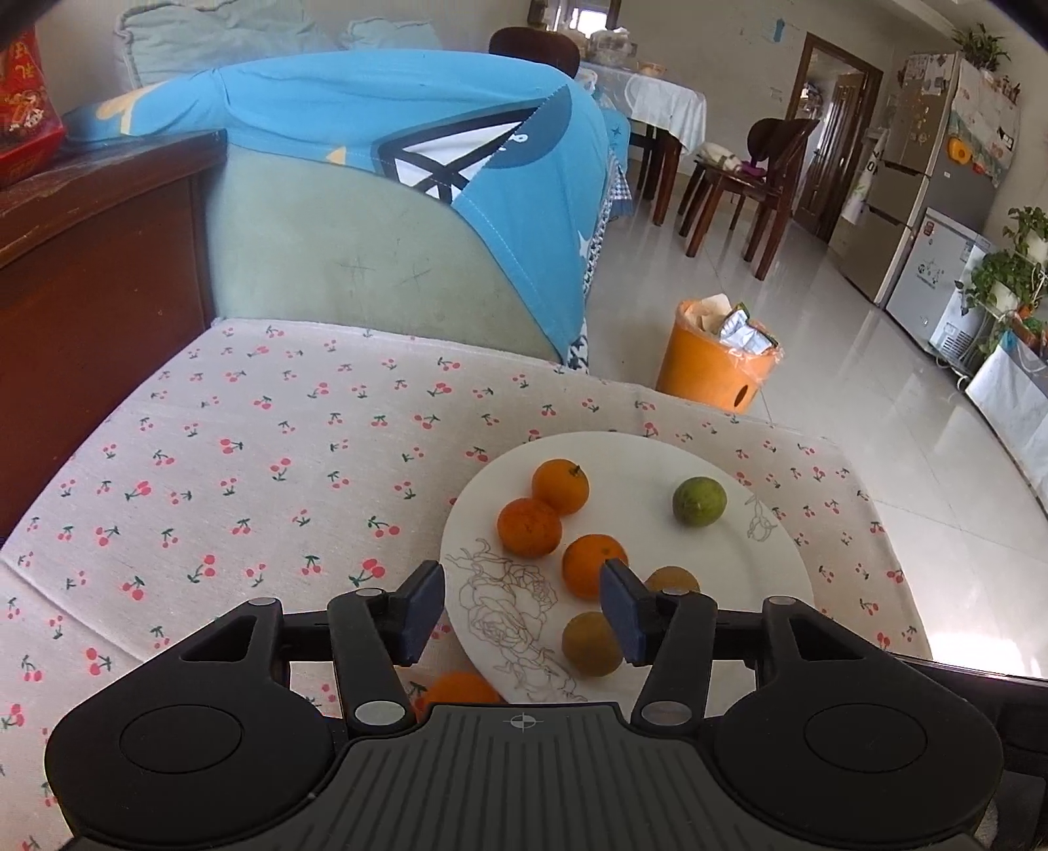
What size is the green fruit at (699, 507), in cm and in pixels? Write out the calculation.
True span ≈ 2.9 cm
Opposite edges: (698, 476), (701, 527)
Apparent span = √((701 - 698)² + (527 - 476)²) = 51 px
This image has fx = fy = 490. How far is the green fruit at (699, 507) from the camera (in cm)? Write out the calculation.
Depth = focal length × true span / apparent span = 490 × 2.9 / 51 = 27.9 cm
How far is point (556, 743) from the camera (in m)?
0.056
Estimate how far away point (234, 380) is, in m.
0.308
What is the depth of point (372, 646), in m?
0.079
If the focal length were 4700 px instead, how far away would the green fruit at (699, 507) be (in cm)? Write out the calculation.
Depth = focal length × true span / apparent span = 4700 × 2.9 / 51 = 267.3 cm
